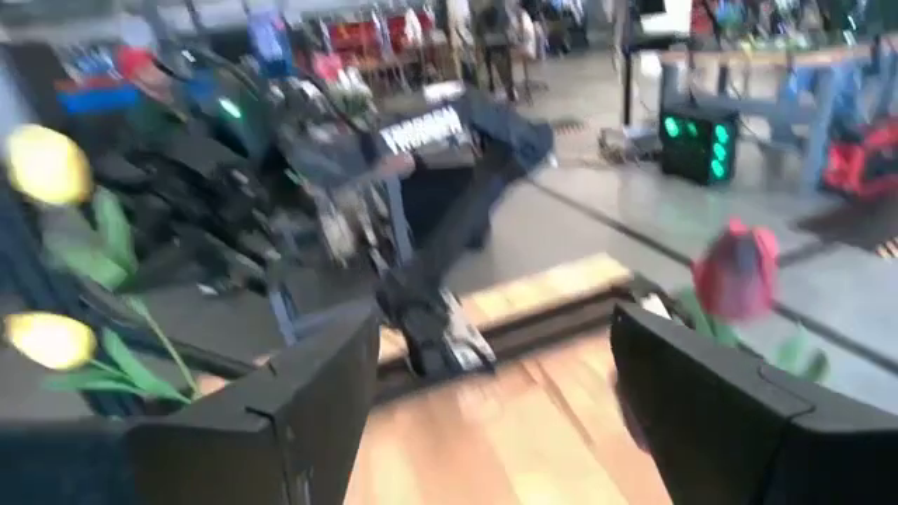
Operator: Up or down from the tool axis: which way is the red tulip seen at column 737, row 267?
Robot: down
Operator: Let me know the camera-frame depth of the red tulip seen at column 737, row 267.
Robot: 21.6 cm
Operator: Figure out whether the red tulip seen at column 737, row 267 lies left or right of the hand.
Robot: right
